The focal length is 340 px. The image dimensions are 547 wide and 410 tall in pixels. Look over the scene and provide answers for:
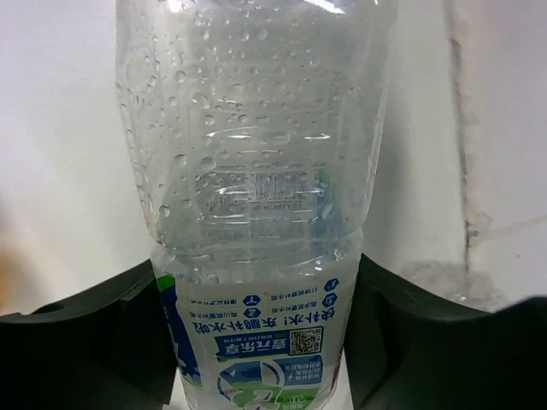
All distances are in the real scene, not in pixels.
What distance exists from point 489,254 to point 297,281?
0.506ft

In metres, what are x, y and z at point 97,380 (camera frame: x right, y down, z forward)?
(-0.038, 0.038, 0.071)

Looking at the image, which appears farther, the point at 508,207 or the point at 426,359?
the point at 508,207

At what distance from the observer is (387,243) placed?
18.1cm

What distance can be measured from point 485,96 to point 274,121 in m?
0.114

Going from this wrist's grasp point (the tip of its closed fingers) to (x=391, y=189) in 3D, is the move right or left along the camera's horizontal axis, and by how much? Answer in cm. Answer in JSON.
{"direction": "right", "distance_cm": 6.4}

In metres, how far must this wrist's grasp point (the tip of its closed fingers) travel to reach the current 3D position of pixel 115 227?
0.073

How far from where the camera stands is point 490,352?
0.047m

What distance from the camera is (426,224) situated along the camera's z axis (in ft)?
0.580

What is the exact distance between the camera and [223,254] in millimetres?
86

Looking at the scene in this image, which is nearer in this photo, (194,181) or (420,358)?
(420,358)

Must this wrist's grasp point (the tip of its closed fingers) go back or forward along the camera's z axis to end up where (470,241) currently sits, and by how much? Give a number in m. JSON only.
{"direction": "forward", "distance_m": 0.035}

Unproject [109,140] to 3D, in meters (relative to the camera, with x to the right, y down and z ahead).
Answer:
(-0.071, -0.028, 0.142)

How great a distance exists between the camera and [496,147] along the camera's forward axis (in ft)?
0.518

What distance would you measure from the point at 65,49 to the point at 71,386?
119mm

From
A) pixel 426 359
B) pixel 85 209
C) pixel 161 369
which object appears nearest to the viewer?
pixel 426 359

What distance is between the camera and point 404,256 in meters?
0.186

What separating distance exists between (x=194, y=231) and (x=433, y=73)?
12.0cm

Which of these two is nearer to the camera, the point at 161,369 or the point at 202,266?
the point at 202,266

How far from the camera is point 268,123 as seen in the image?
8.3 cm

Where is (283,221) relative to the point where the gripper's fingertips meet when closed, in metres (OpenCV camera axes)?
(0.008, -0.014, -0.063)

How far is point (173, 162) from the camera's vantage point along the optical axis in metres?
0.083

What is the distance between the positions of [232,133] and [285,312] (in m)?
0.050

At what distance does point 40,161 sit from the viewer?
144mm

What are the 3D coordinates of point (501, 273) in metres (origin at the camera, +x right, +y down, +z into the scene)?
(0.134, 0.041, 0.198)

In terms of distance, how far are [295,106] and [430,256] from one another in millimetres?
142

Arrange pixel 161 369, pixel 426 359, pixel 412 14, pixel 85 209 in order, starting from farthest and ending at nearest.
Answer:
1. pixel 85 209
2. pixel 412 14
3. pixel 161 369
4. pixel 426 359
